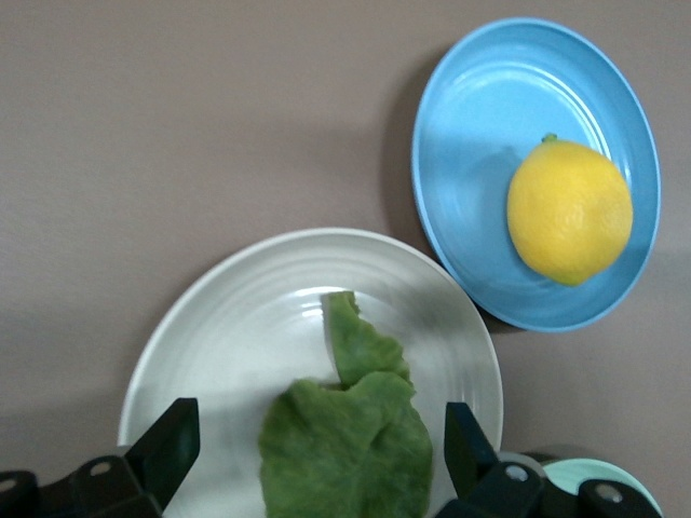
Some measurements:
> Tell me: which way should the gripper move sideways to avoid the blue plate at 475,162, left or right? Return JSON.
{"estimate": "left"}
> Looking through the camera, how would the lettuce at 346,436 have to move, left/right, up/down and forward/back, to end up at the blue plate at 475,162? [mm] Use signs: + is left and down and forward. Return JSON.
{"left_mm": -82, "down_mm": -153, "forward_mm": 55}
